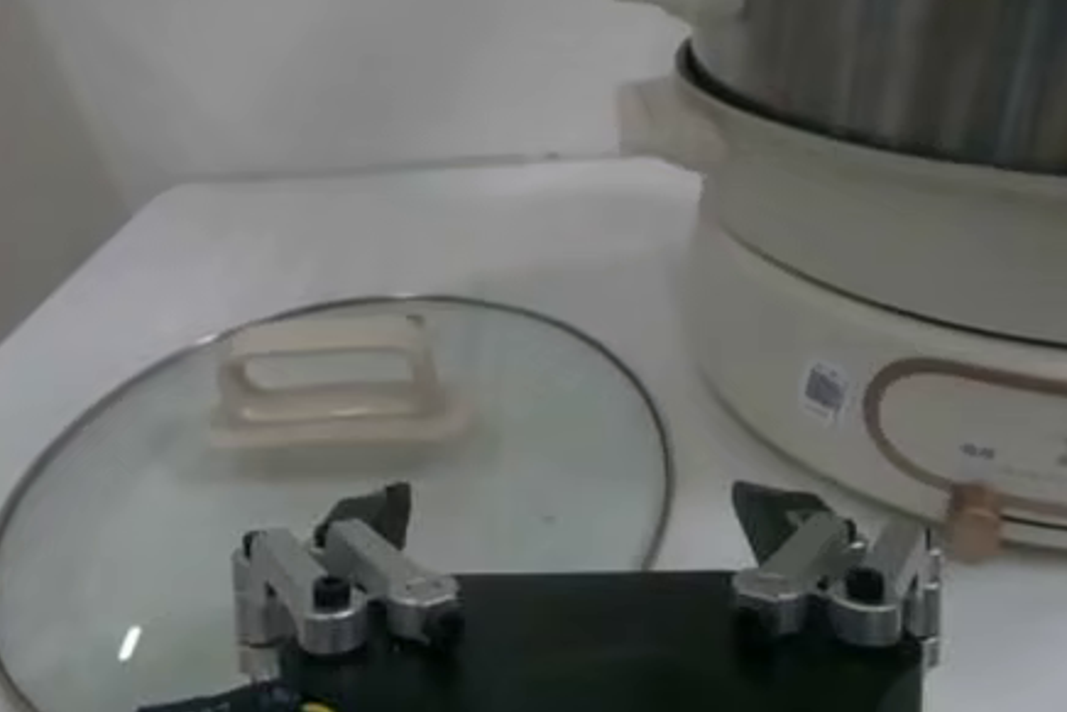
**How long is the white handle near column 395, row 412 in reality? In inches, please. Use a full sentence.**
Based on the photo, the length of the white handle near column 395, row 412 is estimated at 3.5 in.

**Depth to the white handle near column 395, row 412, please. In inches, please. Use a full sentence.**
From the viewpoint of this photo, the white handle near column 395, row 412 is 13.3 in away.

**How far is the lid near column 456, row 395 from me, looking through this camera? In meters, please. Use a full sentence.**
The lid near column 456, row 395 is at a depth of 0.348 m.

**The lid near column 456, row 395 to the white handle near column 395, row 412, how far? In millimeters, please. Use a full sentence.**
The lid near column 456, row 395 and the white handle near column 395, row 412 sit about 27 mm from each other.

